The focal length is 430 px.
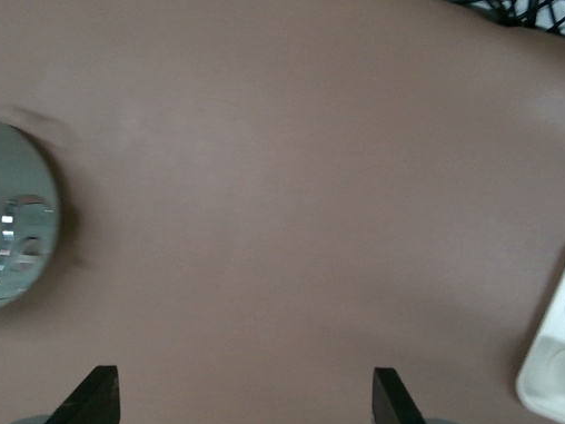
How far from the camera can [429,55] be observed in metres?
0.531

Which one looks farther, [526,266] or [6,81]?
[6,81]

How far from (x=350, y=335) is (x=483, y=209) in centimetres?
22.1

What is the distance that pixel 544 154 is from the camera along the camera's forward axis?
20.55 inches

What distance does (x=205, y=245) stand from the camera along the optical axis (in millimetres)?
539

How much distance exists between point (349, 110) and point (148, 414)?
46.1 cm

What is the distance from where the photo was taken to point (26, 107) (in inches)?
21.77

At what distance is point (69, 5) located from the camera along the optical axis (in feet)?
1.814

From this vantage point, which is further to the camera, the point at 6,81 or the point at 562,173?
the point at 6,81

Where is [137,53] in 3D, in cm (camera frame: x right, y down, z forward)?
(-18.4, -20.0, 54.8)

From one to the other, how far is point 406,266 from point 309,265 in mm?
118

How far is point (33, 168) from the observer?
49.7cm

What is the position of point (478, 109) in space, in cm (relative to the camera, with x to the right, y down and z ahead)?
(23.7, -12.3, 52.7)

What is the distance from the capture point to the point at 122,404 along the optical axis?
54.1 centimetres

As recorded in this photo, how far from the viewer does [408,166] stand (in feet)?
1.737

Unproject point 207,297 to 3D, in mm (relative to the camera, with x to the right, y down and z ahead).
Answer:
(-95, 108, 538)

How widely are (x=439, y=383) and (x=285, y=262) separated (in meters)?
0.241

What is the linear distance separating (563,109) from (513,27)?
4.55 inches

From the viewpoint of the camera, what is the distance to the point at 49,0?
0.554m

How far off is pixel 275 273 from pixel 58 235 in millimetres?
285
